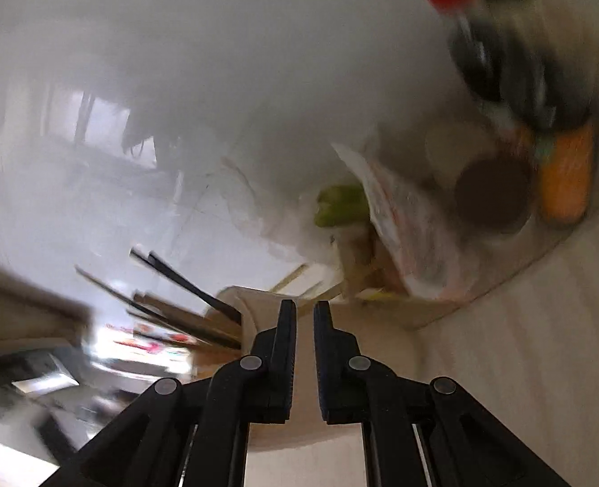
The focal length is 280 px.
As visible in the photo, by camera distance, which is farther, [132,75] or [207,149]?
[207,149]

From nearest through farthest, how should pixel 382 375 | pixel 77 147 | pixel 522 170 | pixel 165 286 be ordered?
pixel 382 375 < pixel 522 170 < pixel 77 147 < pixel 165 286

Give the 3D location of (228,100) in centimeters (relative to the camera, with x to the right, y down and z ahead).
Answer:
(-6.4, -12.9, 22.1)

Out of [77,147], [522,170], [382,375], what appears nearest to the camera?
[382,375]

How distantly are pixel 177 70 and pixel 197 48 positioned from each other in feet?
0.088

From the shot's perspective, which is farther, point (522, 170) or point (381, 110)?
point (381, 110)

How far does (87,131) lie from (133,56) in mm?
98

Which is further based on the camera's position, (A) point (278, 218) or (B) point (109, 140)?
(A) point (278, 218)

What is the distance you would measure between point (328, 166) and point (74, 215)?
1.131 ft

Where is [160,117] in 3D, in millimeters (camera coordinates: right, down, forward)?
(-132, -119, 219)

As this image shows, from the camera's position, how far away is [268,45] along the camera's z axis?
0.606 ft

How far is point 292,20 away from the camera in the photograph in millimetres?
169

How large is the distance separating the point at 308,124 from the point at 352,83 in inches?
2.38

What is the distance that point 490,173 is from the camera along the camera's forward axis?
0.174 metres

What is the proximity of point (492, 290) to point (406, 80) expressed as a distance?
0.800 feet

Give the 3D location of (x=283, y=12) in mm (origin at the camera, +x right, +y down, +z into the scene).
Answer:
(-13, -183, 162)

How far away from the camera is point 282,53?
0.630 feet

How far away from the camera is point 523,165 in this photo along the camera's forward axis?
0.519 ft

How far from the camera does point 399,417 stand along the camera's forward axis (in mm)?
54

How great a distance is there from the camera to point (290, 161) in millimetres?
286

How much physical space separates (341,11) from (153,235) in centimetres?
34.7

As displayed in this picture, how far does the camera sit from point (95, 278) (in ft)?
1.328

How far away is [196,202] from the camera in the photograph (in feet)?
1.026
